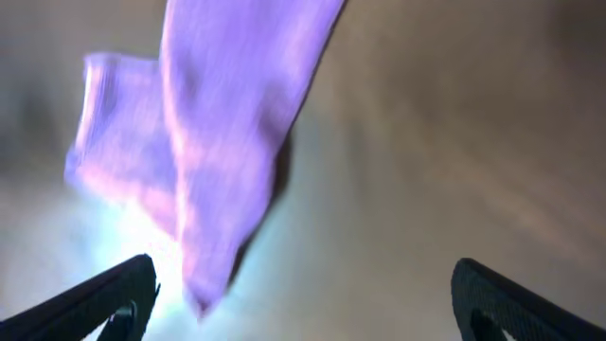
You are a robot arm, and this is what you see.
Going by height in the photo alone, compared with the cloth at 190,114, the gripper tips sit lower.
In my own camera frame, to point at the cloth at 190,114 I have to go up.
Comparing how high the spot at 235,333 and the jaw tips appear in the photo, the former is lower.
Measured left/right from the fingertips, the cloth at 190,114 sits 8.7 cm left.
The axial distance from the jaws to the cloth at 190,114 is 16.6 cm.
